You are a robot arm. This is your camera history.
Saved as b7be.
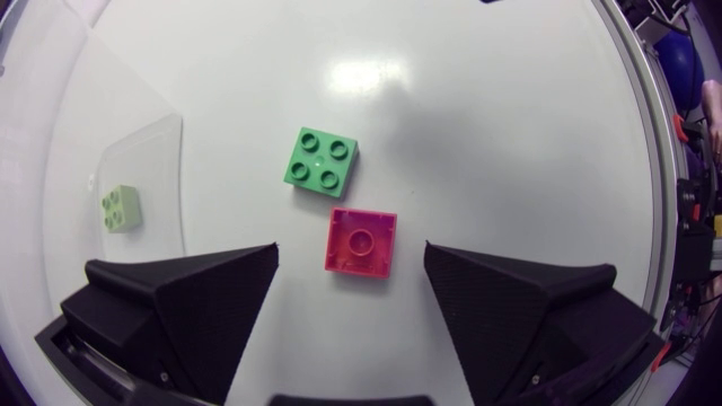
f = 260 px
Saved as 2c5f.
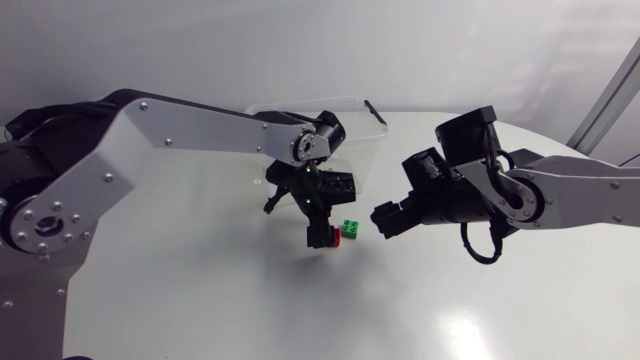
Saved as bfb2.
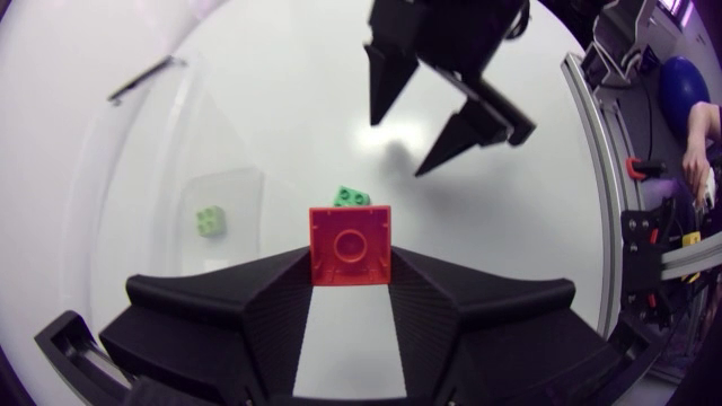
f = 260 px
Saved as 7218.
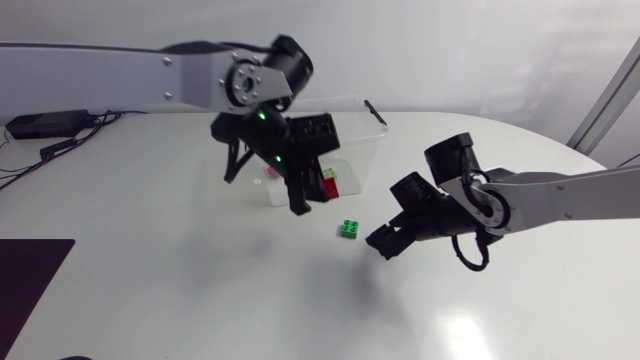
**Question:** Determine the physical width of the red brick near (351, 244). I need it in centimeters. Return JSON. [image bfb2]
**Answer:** {"estimate_cm": 3.3}

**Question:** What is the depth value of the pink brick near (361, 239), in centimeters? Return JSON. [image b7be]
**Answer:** {"estimate_cm": 12.4}

